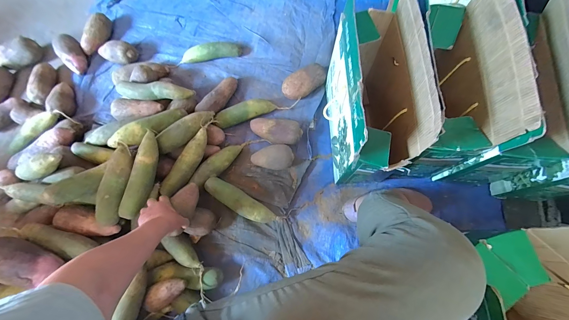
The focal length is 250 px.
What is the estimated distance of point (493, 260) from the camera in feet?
1.153

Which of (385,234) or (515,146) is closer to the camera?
(385,234)

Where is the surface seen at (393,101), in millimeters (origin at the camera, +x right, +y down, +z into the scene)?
(262, -141, 605)

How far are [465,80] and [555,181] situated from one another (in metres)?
0.275

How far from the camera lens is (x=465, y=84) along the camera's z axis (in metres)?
0.582

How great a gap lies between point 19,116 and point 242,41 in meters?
0.734

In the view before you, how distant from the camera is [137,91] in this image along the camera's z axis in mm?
731

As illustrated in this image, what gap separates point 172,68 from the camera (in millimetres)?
857

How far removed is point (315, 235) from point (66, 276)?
0.548 m

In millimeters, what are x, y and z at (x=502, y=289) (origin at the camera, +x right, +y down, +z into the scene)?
(290, 172, 334)

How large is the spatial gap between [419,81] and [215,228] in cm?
61.1

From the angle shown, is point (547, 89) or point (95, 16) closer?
point (547, 89)

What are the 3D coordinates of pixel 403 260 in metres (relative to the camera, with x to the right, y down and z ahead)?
(0.129, 0.108, 0.271)

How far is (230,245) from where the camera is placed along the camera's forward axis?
705 mm

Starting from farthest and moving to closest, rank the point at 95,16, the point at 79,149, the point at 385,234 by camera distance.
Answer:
1. the point at 95,16
2. the point at 79,149
3. the point at 385,234

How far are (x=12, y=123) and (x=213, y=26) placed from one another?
2.376 ft

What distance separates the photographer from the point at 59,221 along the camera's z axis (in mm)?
597

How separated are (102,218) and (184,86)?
1.530 feet

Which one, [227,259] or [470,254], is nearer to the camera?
[470,254]

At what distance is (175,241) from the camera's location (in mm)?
652

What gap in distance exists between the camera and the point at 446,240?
269mm

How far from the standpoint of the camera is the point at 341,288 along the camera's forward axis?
28.1 centimetres

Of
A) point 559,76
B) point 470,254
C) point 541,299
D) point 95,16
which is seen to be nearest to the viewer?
point 470,254
